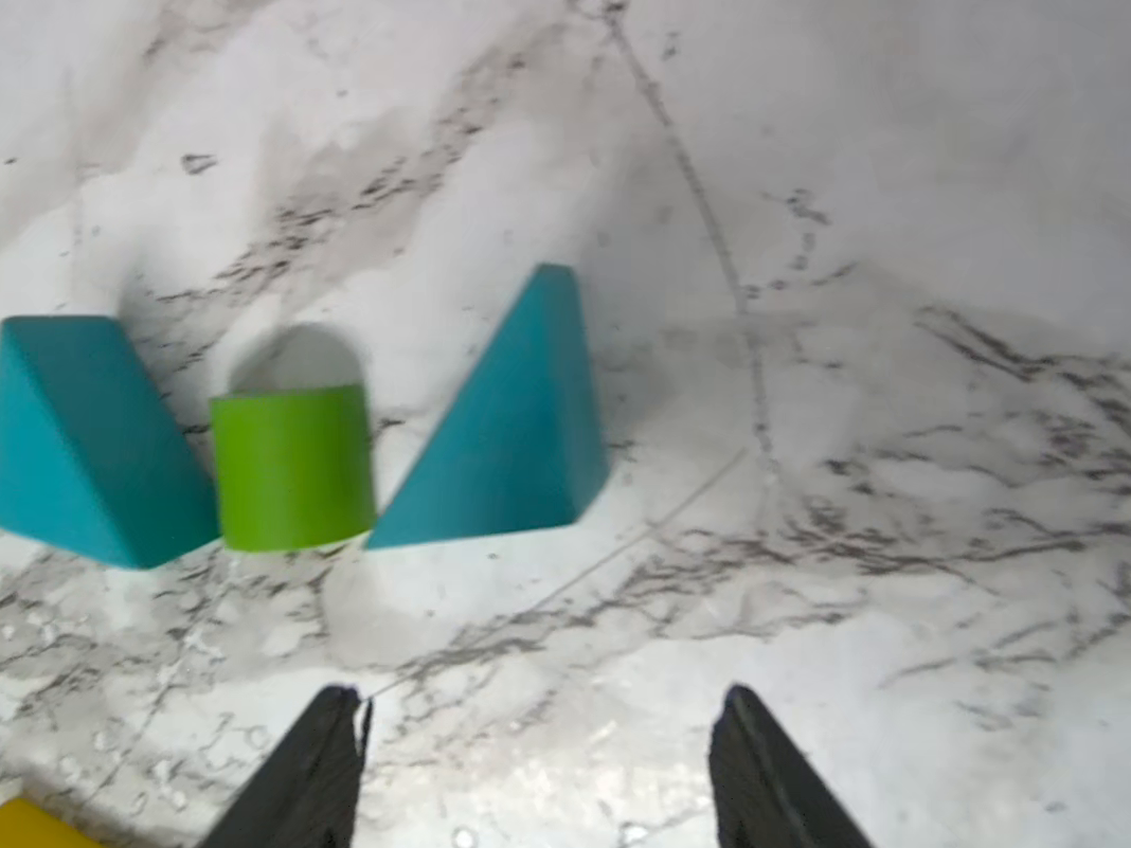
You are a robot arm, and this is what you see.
In the camera view, does sliding the teal triangle near <510, 468> away from the green stub near <291, 437> mean moving it right or left? right
If I'm looking into the lens and want the teal triangle near <510, 468> moved next to the green stub near <291, 437>, do I move it to my right or left? right
